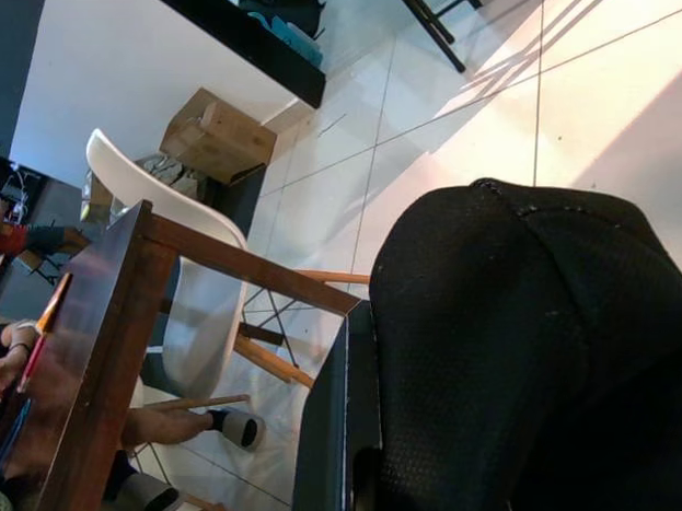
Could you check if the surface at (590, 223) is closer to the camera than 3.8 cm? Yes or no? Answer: No.
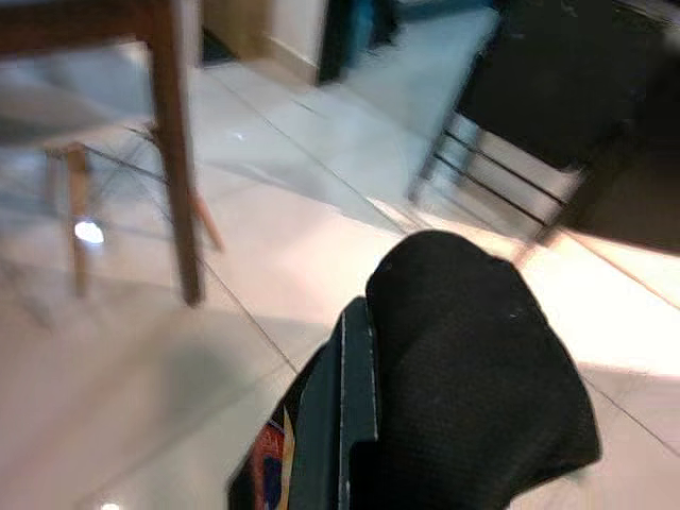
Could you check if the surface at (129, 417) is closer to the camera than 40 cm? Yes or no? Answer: No.
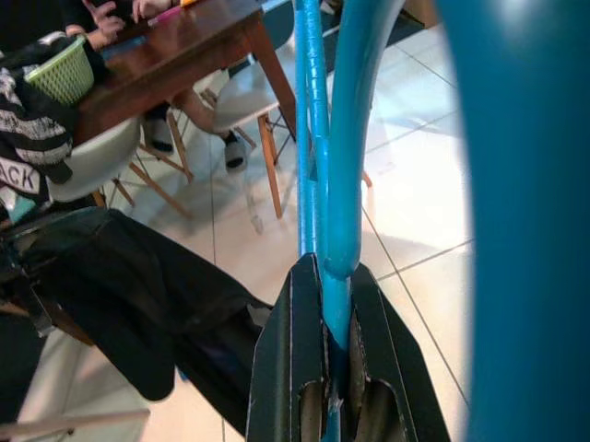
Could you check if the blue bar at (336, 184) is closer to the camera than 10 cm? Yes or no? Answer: Yes.
